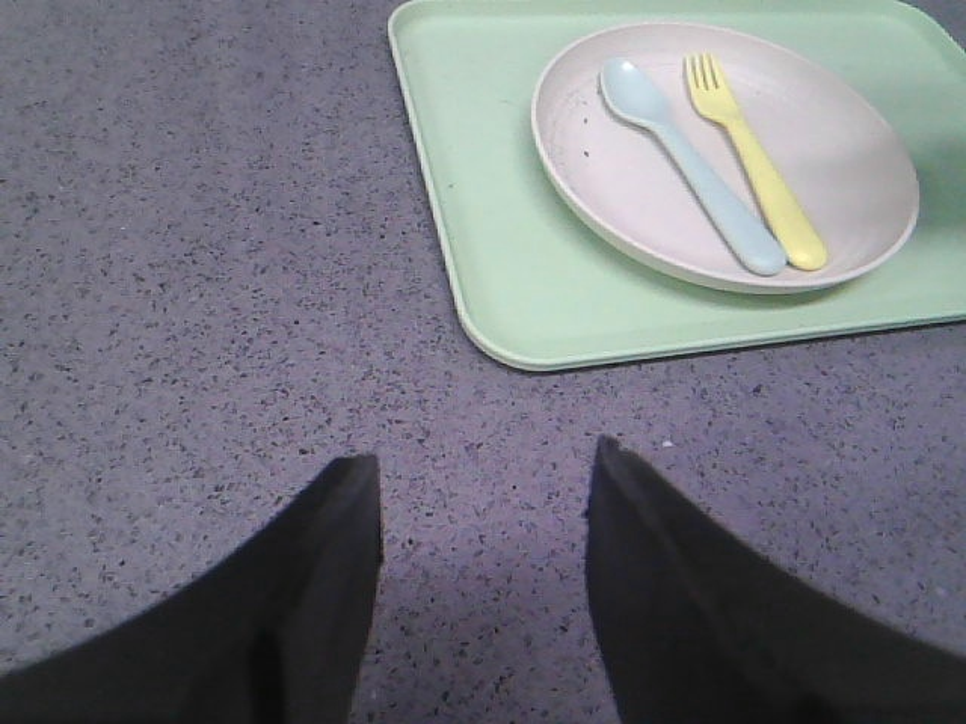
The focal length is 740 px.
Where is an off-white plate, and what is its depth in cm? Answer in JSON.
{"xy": [836, 151], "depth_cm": 40.9}
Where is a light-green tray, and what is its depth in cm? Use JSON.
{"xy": [548, 297], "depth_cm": 33.7}
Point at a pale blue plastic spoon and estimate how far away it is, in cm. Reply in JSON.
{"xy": [631, 97], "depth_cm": 41.3}
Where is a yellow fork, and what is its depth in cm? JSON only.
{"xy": [713, 97], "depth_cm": 43.0}
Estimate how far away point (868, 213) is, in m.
0.380
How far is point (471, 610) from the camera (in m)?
0.255
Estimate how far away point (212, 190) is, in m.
0.353
